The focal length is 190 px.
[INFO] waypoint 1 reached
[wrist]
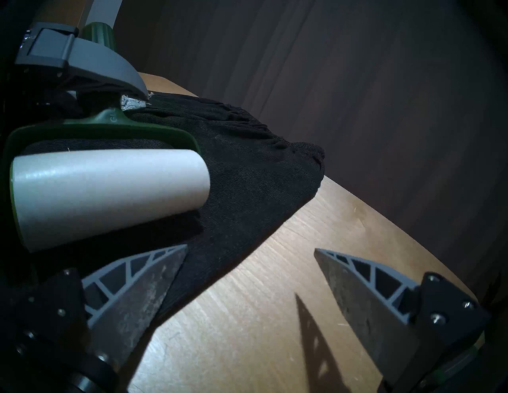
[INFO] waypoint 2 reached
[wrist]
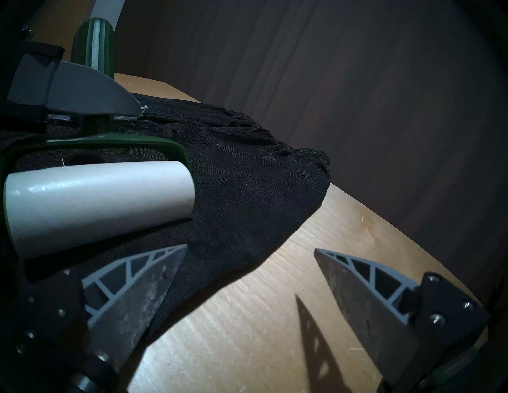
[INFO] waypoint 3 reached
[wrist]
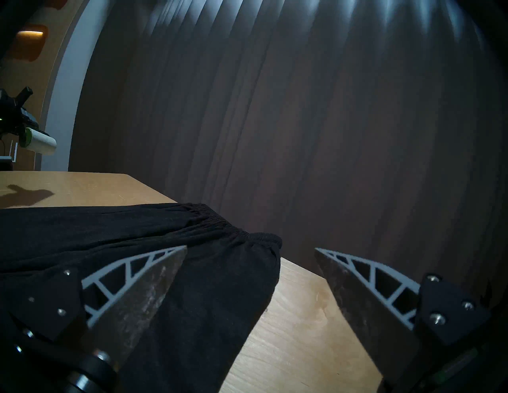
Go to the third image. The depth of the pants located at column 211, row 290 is 10.8 inches.
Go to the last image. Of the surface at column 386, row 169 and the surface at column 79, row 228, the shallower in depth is the surface at column 79, row 228.
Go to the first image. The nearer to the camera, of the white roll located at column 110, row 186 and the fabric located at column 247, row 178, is the white roll.
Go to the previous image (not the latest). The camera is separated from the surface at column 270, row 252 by 6.4 inches.
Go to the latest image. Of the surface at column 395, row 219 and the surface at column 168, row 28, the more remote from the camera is the surface at column 168, row 28.
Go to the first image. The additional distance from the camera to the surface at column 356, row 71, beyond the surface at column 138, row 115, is 24.4 inches.
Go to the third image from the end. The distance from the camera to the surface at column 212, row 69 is 53.4 inches.
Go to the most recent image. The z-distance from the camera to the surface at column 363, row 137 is 36.0 inches.
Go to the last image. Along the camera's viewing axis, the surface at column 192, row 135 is 56.2 inches out.
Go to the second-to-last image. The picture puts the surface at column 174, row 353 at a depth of 3.1 inches.
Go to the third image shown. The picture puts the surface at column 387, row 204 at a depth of 34.0 inches.
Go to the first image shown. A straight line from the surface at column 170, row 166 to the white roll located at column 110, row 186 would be 1.4 inches long.
